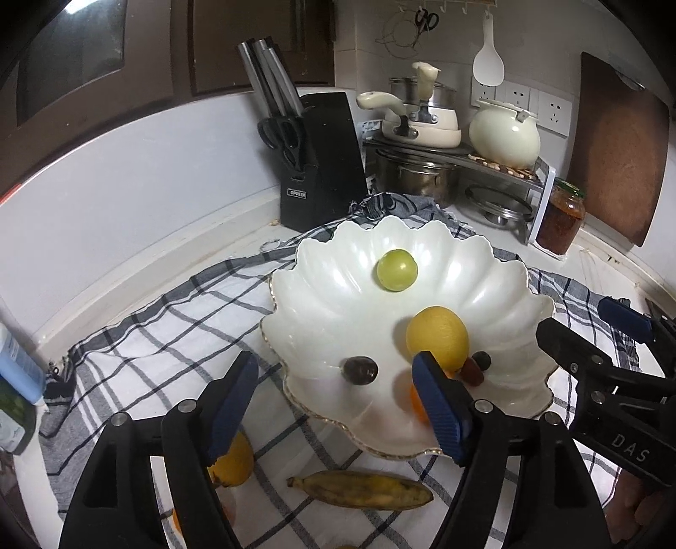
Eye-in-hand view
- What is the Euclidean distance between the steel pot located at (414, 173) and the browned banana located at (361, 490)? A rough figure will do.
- 50 centimetres.
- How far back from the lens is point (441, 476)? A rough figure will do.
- 15 centimetres.
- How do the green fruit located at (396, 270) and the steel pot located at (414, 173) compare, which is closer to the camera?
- The green fruit.
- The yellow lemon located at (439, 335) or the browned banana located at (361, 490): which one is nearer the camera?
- The browned banana.
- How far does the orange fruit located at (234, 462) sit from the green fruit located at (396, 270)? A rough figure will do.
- 25 centimetres.
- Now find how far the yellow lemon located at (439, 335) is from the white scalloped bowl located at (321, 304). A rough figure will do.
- 13 centimetres.
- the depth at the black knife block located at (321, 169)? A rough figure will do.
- 36 centimetres.
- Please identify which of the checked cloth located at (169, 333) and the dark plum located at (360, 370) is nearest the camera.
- The dark plum.
